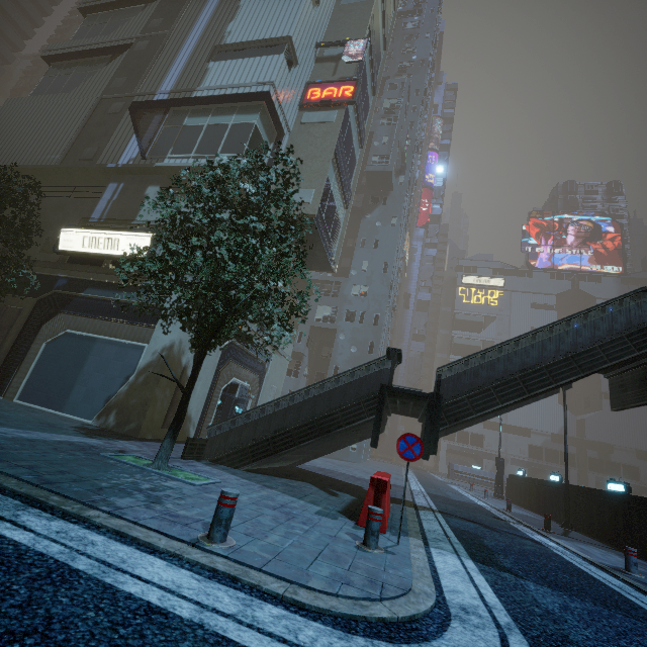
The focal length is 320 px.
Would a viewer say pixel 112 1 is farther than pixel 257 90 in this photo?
Yes

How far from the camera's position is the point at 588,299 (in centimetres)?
7262

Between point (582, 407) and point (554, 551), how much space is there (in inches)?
3153

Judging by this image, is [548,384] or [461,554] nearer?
[461,554]

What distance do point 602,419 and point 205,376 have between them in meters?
77.6

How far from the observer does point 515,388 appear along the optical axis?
340 inches

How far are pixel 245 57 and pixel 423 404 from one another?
21.6 metres

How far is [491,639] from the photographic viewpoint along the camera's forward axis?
3.19 metres

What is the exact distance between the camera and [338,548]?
183 inches

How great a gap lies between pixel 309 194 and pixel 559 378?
46.2ft

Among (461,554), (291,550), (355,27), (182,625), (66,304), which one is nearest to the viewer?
(182,625)

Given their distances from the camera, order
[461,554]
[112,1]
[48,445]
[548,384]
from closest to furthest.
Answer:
[461,554], [48,445], [548,384], [112,1]

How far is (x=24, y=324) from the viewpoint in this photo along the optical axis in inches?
572

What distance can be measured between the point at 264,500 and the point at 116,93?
2513cm

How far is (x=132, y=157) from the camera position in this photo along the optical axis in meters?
17.2

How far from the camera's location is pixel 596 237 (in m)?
75.4

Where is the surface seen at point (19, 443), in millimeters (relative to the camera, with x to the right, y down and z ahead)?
(-6023, 2375, 6414)

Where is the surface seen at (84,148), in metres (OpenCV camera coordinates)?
(-13.67, -10.03, 18.50)

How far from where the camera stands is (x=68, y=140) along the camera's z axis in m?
19.2

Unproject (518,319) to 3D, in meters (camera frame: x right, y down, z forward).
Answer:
(43.65, -0.79, 72.56)

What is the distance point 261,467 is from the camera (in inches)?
423

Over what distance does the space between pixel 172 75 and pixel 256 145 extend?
310 inches

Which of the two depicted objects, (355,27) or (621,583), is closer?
(621,583)
